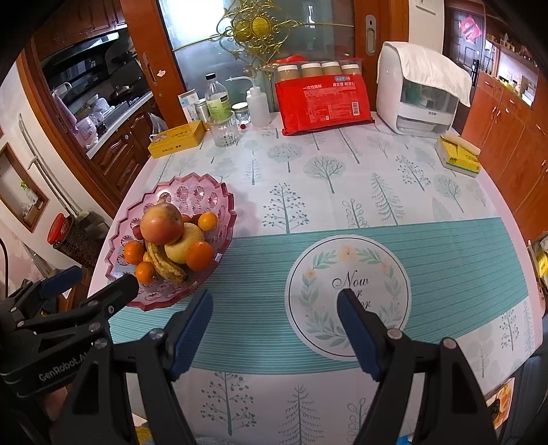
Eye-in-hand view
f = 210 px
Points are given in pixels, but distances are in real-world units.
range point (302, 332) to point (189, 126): 0.666m.
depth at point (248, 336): 0.277m.
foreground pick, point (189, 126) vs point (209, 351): Point (209, 351).
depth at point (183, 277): 0.293m.
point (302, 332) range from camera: 0.272m.
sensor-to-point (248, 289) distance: 0.318m.
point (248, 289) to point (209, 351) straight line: 0.117m.
